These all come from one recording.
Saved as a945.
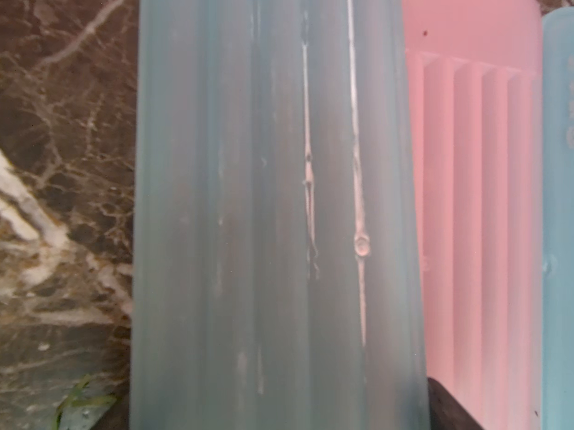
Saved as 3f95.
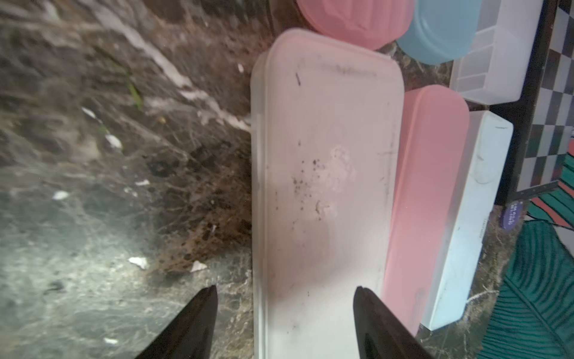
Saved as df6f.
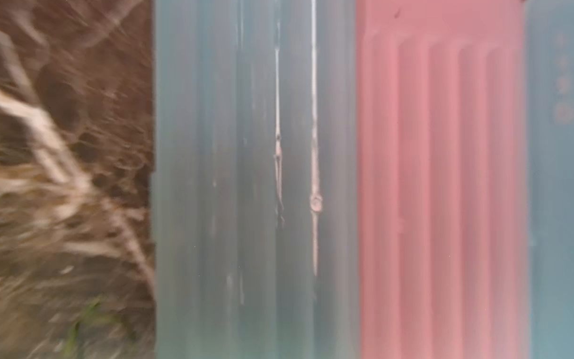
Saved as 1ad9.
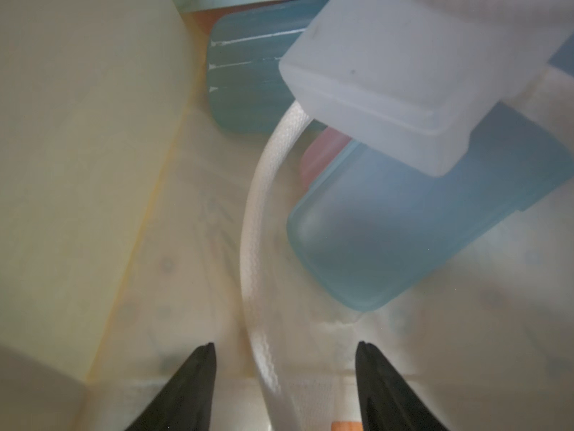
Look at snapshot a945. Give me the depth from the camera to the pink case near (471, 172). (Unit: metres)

0.124

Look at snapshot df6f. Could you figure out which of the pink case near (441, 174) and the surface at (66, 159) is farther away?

pink case near (441, 174)

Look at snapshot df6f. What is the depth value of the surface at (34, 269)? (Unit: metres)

0.108

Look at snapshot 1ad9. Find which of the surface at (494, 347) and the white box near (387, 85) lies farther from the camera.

surface at (494, 347)

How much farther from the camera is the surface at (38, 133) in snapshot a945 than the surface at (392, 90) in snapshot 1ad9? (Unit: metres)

0.024

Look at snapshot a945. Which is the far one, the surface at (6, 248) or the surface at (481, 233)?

surface at (481, 233)

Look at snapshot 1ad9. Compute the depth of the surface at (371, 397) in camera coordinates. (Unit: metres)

0.078

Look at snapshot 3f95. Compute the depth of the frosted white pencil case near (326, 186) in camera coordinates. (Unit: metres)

0.104

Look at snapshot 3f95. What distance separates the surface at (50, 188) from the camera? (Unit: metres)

0.083

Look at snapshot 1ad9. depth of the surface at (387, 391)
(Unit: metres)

0.069

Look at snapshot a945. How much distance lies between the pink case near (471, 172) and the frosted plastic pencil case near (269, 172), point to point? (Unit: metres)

0.088

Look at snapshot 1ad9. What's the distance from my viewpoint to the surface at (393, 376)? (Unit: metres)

0.074

